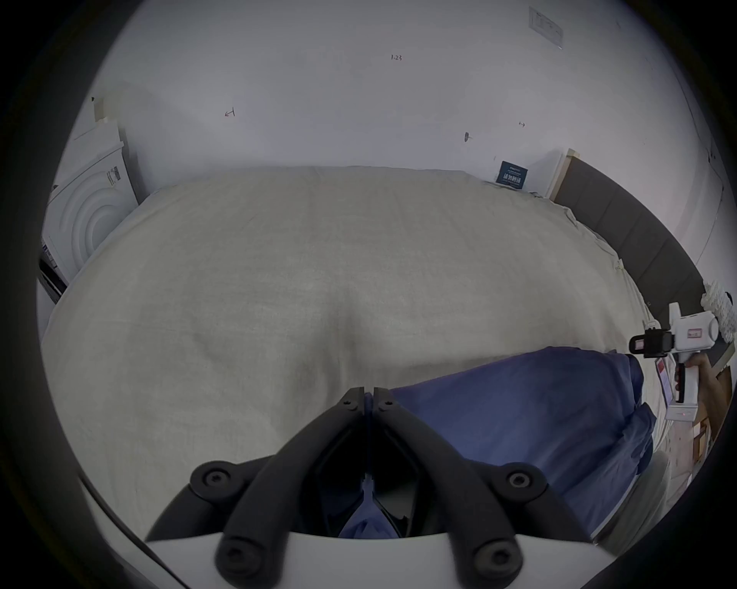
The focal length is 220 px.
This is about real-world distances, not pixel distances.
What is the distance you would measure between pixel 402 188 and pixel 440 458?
64.8 centimetres

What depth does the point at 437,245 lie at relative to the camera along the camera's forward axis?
1.304 ft

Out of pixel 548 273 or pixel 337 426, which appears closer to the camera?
pixel 337 426

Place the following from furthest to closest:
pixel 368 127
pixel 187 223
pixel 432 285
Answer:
pixel 368 127 > pixel 187 223 > pixel 432 285

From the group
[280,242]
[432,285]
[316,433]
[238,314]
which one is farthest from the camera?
[280,242]

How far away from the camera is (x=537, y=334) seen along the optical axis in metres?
0.282

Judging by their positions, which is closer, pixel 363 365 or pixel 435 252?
pixel 363 365

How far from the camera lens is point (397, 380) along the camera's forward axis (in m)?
0.229

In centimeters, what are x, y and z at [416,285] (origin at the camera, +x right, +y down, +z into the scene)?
(7.2, -1.4, 32.3)

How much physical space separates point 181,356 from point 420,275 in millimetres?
368

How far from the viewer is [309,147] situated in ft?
2.392

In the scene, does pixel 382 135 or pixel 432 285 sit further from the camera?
pixel 382 135

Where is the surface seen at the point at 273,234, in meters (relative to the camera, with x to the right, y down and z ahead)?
(-0.183, -0.118, 0.382)

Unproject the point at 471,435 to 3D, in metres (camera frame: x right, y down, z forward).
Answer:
(0.095, 0.131, 0.161)

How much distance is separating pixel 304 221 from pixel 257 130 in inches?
25.29

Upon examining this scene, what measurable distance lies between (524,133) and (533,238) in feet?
2.272

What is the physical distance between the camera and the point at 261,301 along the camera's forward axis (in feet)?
0.914

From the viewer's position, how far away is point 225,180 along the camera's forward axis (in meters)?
0.606

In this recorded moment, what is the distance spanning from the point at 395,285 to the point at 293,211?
300 millimetres

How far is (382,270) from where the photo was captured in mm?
338

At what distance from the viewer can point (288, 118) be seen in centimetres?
62.4

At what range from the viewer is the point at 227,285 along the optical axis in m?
0.291

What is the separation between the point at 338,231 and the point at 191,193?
0.638 metres
